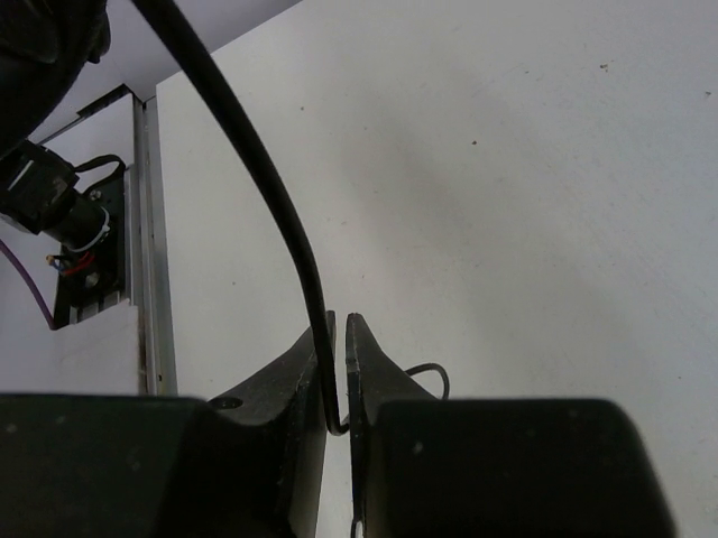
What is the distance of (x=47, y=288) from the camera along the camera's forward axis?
0.55 m

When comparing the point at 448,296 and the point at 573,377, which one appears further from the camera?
the point at 448,296

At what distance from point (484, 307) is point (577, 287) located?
69 mm

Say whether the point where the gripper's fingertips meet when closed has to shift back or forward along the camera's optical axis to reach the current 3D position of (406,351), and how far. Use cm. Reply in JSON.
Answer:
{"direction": "forward", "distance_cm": 19.8}

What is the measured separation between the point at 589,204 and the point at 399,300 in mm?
172

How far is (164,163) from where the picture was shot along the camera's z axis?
59.4 centimetres

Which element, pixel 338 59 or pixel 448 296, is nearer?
pixel 448 296

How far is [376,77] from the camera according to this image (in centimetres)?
52.4

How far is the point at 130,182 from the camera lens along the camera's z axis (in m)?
0.60

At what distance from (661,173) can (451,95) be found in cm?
21.7

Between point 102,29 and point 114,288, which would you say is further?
point 114,288

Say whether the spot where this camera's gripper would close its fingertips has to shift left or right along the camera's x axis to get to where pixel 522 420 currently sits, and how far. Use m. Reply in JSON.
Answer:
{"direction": "right", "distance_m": 0.019}

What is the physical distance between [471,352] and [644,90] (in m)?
0.28

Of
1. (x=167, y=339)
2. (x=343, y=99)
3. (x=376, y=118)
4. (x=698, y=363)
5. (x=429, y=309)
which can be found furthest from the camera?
(x=343, y=99)

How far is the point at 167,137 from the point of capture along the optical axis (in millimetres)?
621

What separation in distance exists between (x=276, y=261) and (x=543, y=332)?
0.833 ft

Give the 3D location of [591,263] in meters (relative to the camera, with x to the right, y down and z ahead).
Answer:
(0.176, -0.009, 0.330)

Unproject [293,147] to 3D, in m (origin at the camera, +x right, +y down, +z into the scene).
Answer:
(-0.077, -0.151, 0.515)

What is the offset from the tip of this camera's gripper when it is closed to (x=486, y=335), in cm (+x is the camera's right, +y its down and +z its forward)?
(10.2, 2.9, 18.2)

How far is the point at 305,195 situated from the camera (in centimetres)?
47.0

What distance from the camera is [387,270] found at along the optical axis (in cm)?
38.9

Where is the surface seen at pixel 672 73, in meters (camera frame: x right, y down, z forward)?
(0.277, -0.179, 0.384)

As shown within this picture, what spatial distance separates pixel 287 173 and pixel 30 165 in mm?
262

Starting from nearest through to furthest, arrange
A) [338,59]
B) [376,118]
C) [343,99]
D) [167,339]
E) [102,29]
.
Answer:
[102,29] < [167,339] < [376,118] < [343,99] < [338,59]

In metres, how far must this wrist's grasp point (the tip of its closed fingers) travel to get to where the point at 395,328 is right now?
0.22

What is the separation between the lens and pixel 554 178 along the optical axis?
1.232 ft

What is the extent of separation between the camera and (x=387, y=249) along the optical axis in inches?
15.77
